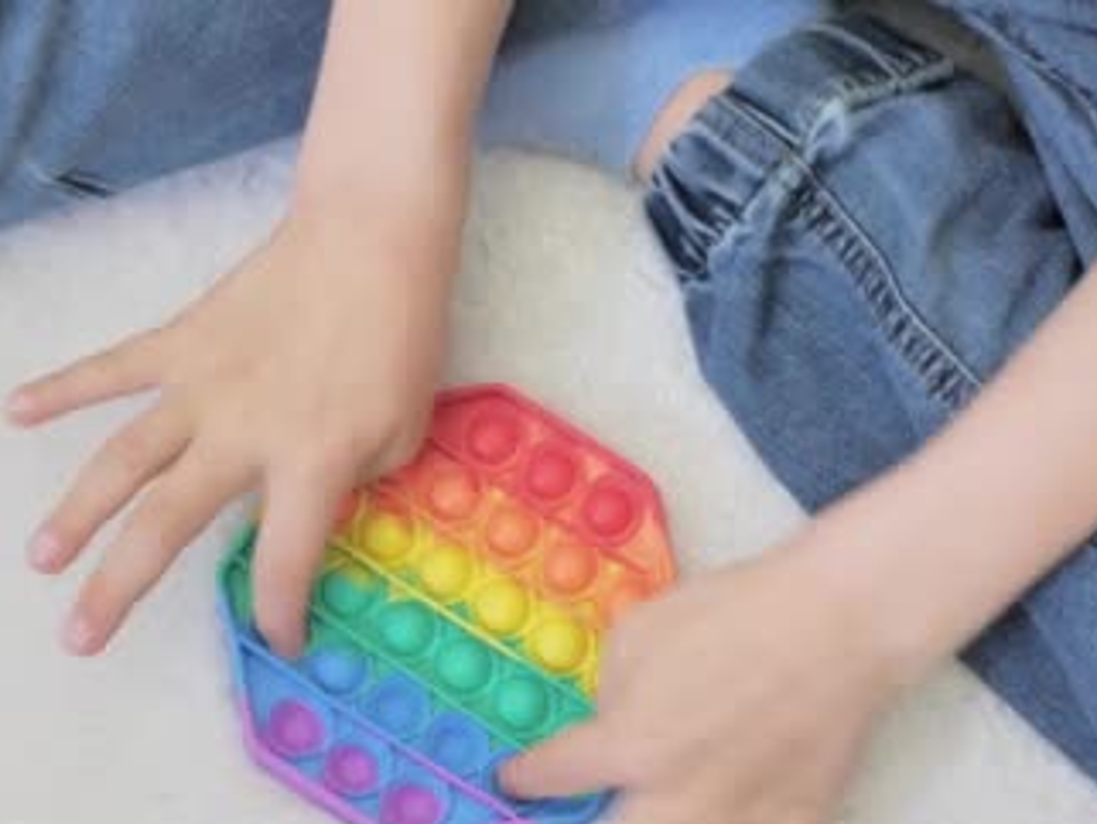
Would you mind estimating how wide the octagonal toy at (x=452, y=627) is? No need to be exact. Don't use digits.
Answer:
one hundred twenty millimetres
